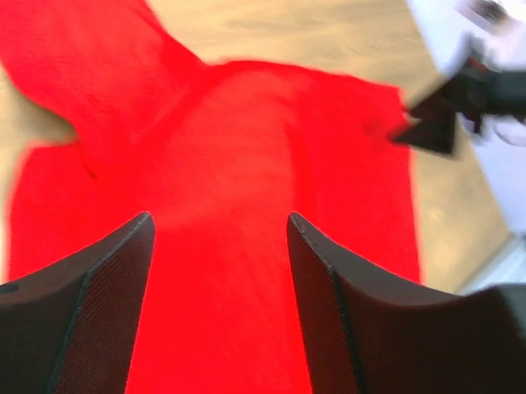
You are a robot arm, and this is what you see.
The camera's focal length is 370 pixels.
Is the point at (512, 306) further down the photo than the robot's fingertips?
yes
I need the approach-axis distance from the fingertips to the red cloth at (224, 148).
201 millimeters
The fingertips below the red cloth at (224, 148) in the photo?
yes
